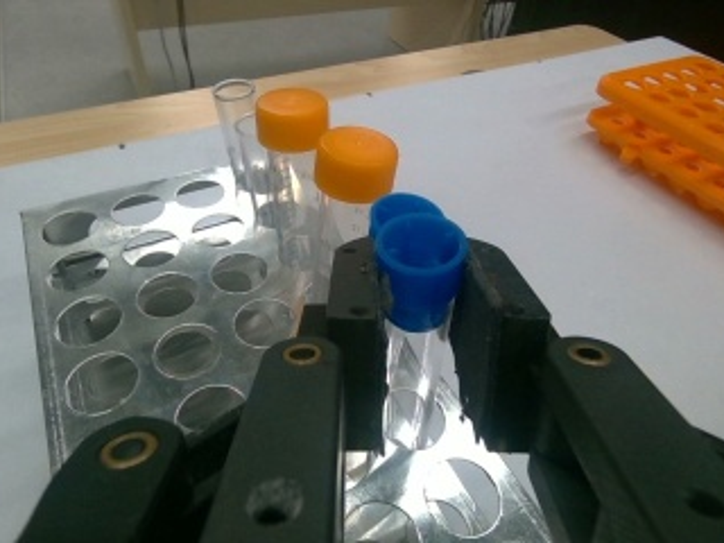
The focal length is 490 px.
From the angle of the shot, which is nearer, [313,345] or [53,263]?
[313,345]

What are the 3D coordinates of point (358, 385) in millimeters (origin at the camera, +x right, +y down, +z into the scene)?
(-1, 19, 81)

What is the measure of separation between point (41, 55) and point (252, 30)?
2.810 ft

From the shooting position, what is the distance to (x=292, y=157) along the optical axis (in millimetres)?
139

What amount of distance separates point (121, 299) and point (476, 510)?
0.119m

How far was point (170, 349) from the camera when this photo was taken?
14.1cm

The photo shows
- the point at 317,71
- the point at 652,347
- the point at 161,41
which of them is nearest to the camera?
the point at 652,347

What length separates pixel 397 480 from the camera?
0.384 feet

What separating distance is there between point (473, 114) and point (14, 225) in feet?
1.095

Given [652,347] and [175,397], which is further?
[652,347]

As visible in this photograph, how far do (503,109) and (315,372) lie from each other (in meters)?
0.400

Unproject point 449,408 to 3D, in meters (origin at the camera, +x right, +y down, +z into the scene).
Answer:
(0.022, 0.034, 0.123)

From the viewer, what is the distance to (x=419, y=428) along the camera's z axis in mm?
116

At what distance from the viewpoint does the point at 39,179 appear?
0.305m

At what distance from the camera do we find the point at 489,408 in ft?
0.269

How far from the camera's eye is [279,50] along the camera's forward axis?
6.740 feet

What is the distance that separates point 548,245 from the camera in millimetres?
298

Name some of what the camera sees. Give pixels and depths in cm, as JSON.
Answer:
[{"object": "metal rack", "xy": [127, 329], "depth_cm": 14.5}, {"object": "blue-capped tube", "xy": [417, 297], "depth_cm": 9.8}]
